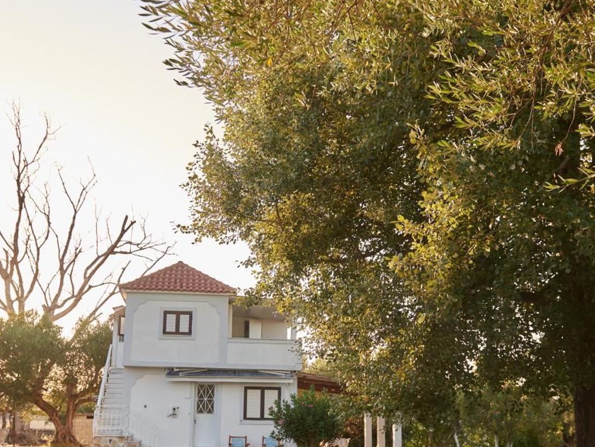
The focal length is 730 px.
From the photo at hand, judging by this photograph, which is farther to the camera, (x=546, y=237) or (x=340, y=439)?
(x=340, y=439)

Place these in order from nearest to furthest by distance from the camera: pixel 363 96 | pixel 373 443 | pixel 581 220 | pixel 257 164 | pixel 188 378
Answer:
pixel 581 220, pixel 363 96, pixel 257 164, pixel 188 378, pixel 373 443

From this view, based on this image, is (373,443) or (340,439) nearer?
(340,439)

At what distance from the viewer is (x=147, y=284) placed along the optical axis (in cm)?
2799

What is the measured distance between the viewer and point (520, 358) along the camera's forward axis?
441 inches

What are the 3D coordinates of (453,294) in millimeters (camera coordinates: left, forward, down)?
(-1978, 9258, 900)

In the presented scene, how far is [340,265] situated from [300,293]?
3.16 feet

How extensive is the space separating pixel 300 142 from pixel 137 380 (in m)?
18.9

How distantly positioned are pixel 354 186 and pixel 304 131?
4.15 ft

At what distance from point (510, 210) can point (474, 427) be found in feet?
56.7

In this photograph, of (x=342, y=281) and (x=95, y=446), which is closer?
(x=342, y=281)

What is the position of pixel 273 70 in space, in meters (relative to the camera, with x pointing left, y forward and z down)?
(0.21, 6.50, -1.33)

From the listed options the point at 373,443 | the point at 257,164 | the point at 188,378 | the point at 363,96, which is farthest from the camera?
the point at 373,443

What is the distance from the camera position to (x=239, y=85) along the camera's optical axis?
6.46 m

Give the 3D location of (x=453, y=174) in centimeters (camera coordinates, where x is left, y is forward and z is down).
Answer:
(-165, 781, -51)

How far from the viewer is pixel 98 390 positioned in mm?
37746

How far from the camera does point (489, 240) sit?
866cm

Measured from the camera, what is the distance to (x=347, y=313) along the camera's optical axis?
1049cm

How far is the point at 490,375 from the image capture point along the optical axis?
36.0ft

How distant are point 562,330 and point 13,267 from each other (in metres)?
33.2

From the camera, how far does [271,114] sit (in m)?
11.3

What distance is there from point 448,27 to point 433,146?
3.04 m

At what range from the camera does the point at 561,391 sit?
12.6m
